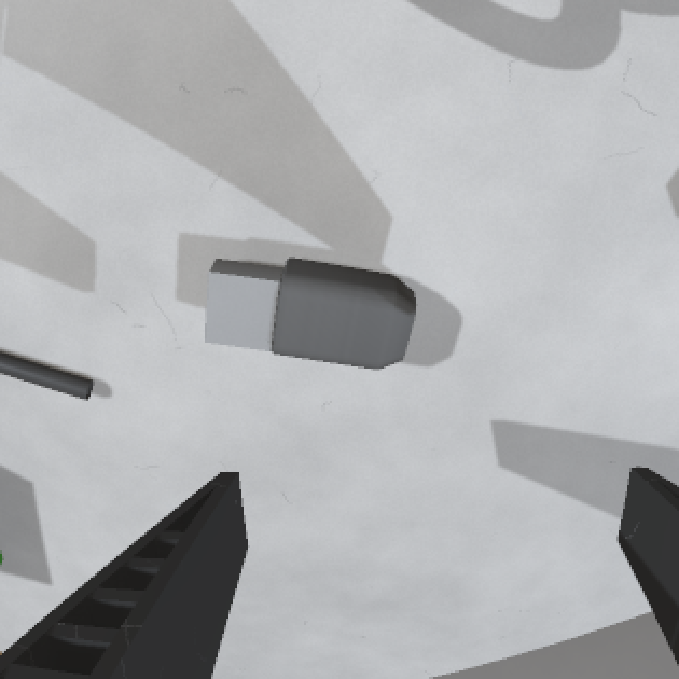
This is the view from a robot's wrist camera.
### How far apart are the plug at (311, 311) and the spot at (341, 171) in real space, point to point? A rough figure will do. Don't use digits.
four centimetres

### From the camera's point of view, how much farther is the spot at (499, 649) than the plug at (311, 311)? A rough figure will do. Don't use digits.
eleven centimetres

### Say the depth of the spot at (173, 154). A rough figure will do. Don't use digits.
fourteen centimetres

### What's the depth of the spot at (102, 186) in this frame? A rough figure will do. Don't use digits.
fifteen centimetres

